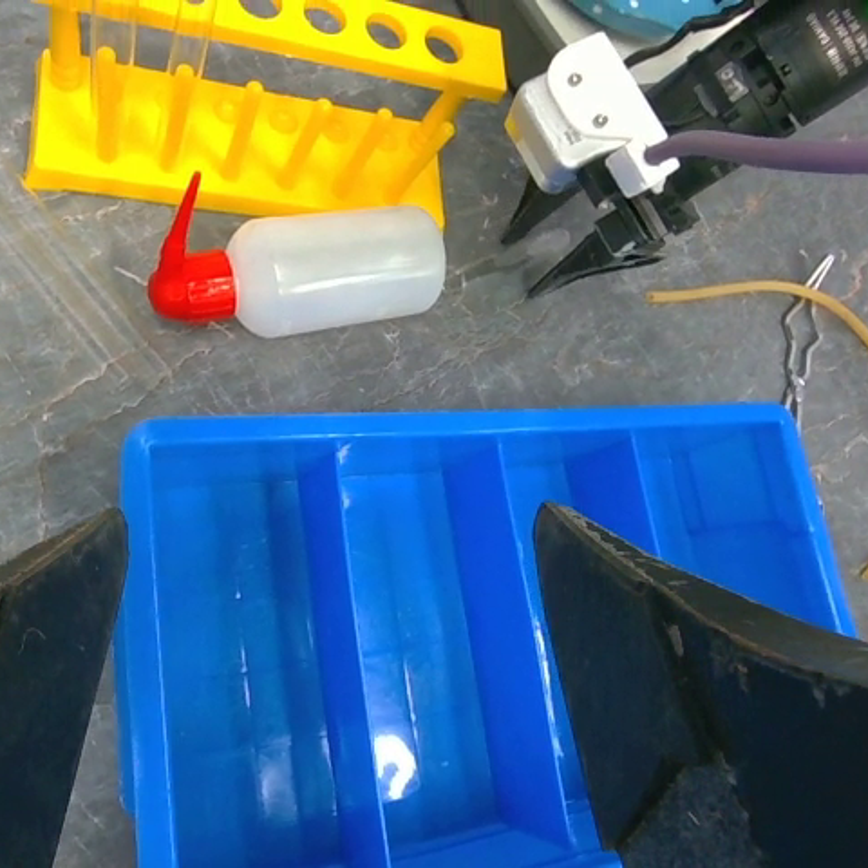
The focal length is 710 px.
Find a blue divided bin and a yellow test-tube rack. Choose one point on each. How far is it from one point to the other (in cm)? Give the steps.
Blue divided bin: at (340, 700), depth ~ 31.0 cm
Yellow test-tube rack: at (205, 125), depth ~ 39.1 cm
Gap in the image plane ~ 29.8 cm
Depth gap = 39.1 - 31.0 = 8.1 cm
Straight-line distance = sqrt(gap in the image plane**2 + depth gap**2) = sqrt(29.8**2 + 8.1**2) = 30.9 cm
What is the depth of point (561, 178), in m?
0.293
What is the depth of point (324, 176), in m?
0.408
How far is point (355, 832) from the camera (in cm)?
30.1
